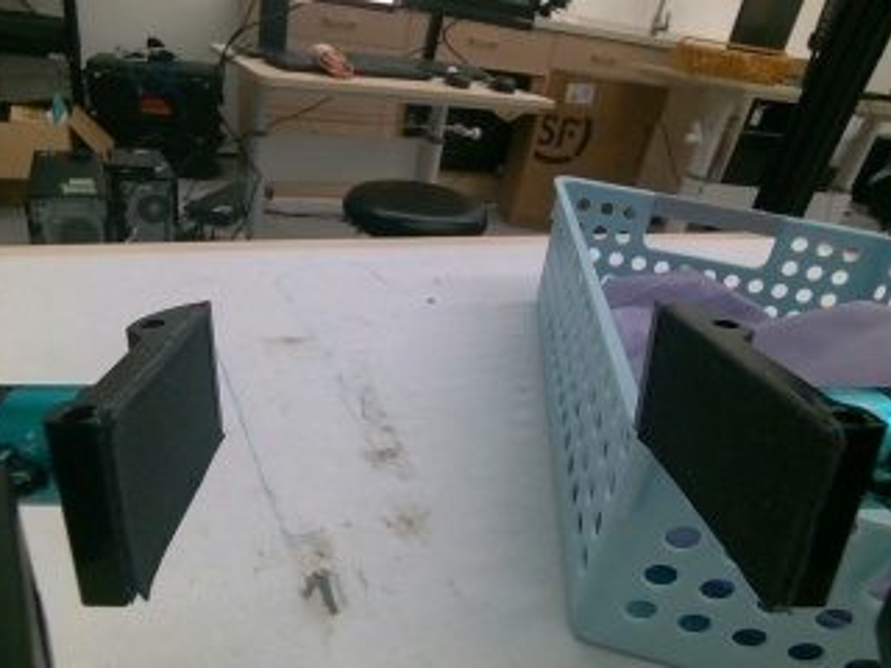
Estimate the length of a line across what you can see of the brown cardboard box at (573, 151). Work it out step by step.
Actual size ≈ 55.1 cm
Edge pixels: (519, 133), (636, 172)
Apparent size = √((636 - 519)² + (172 - 133)²) = 123 px
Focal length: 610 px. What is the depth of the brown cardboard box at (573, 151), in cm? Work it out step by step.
Depth = focal length · actual size / apparent size = 610 · 55.1 / 123 = 273.3 cm
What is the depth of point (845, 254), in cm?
38.2
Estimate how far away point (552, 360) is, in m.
0.30
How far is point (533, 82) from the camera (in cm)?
265.0
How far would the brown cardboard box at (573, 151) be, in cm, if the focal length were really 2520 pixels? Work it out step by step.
Depth = focal length · actual size / apparent size = 2520 · 55.1 / 123 = 1128.9 cm
